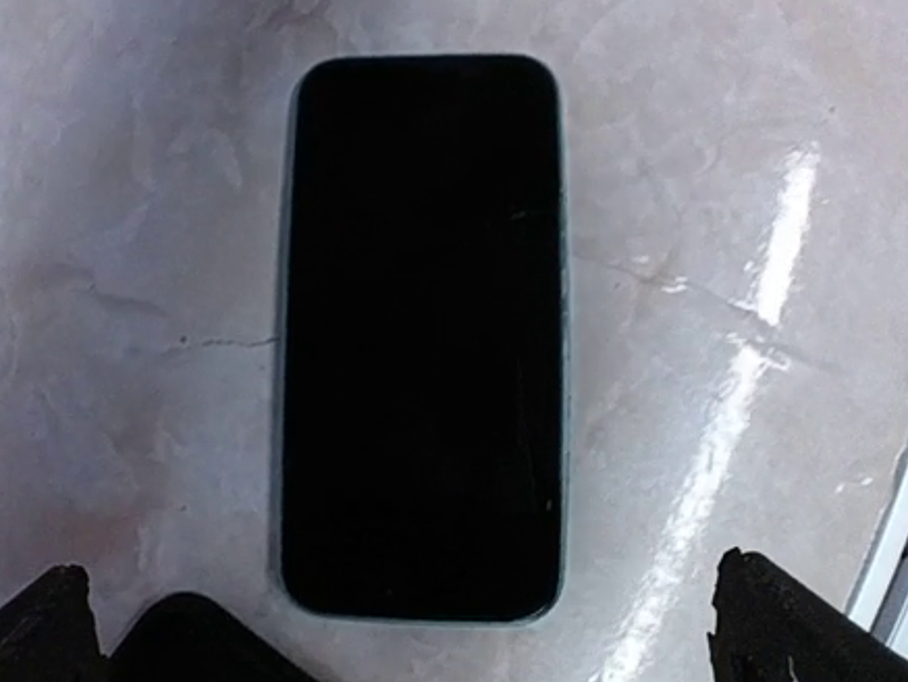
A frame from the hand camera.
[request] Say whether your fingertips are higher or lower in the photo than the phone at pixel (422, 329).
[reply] lower
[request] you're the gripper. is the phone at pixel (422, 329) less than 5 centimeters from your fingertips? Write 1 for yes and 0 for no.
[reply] 0
